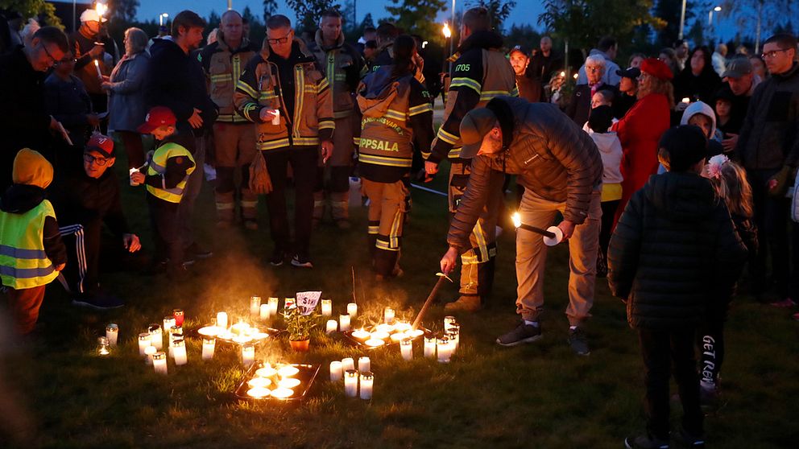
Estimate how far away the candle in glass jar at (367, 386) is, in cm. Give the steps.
Edge pixels: (366, 372), (366, 400)
Actual span ~ 19.6 cm
Span in the image = 400 - 372 = 28 px
Focal length ~ 780 px
Distance from the camera = focal length * actual span / span in the image = 780 * 19.6 / 28 = 546.0 cm
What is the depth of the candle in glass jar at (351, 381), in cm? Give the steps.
Edge pixels: (351, 369), (351, 397)
Actual span ~ 19.6 cm
Span in the image = 397 - 369 = 28 px
Distance from the camera = focal length * actual span / span in the image = 780 * 19.6 / 28 = 546.0 cm
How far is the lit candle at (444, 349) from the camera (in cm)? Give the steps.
Edge pixels: (444, 336), (444, 363)
Actual span ~ 21.3 cm
Span in the image = 363 - 336 = 27 px
Distance from the camera = focal length * actual span / span in the image = 780 * 21.3 / 27 = 615.3 cm
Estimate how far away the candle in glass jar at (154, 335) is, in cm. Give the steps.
Edge pixels: (154, 323), (157, 350)
Actual span ~ 21.5 cm
Span in the image = sqrt((157 - 154)**2 + (350 - 323)**2) = 27 px
Distance from the camera = focal length * actual span / span in the image = 780 * 21.5 / 27 = 621.1 cm
